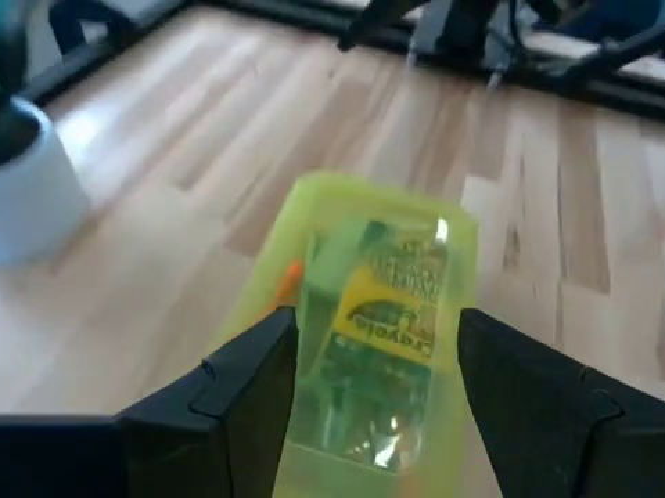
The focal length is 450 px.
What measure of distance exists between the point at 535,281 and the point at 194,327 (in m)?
0.25

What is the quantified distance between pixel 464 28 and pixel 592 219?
0.905 ft

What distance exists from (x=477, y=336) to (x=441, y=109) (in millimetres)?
431

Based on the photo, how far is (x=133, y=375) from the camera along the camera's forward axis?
0.28 meters

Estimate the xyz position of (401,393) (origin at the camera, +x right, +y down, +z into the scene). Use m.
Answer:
(0.038, 0.081, 0.248)

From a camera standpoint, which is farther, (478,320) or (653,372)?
(653,372)

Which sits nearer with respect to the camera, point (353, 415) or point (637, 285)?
point (353, 415)

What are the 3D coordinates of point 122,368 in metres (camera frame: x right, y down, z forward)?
(-0.128, 0.074, 0.277)

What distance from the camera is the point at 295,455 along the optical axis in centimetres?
21.4

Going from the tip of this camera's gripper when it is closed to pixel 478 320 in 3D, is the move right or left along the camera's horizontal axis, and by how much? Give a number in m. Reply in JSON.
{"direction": "right", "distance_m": 0.019}

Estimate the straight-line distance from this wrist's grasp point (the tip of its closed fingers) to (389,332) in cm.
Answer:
15.7

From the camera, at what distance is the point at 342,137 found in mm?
434

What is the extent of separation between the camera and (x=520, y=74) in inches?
20.27

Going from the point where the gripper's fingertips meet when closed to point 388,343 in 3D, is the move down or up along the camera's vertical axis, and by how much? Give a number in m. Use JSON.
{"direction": "down", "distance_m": 0.035}

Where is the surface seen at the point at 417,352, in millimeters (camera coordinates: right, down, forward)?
(50, 60, 259)

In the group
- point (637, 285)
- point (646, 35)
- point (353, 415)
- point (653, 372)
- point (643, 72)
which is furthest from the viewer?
point (643, 72)

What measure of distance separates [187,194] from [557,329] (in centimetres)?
30.3

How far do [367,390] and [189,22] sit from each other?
0.51 metres

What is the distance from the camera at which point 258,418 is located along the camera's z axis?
2.80 inches

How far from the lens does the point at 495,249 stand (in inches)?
14.13

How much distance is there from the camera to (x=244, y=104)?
0.45 meters

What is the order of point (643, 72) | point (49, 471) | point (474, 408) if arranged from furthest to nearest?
point (643, 72)
point (474, 408)
point (49, 471)

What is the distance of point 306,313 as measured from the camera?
28.3 centimetres

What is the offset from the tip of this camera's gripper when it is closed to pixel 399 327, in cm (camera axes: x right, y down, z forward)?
(2.7, 2.6, 15.6)

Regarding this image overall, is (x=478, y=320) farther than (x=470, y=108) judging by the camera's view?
No

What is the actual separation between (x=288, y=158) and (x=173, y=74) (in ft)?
0.59

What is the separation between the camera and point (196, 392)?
0.07 m
